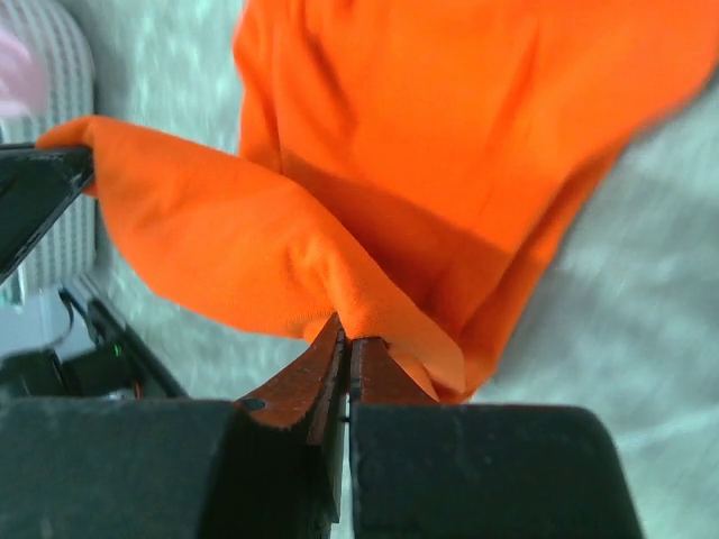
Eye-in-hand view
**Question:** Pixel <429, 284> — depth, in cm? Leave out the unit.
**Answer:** 22.9

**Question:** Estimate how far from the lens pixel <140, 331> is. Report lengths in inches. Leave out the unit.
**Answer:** 20.4

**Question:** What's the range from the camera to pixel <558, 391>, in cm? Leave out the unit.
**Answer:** 21.5

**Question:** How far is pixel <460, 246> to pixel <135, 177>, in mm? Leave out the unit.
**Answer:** 156

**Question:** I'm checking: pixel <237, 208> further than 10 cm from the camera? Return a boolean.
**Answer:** True

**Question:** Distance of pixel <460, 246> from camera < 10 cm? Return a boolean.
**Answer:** False

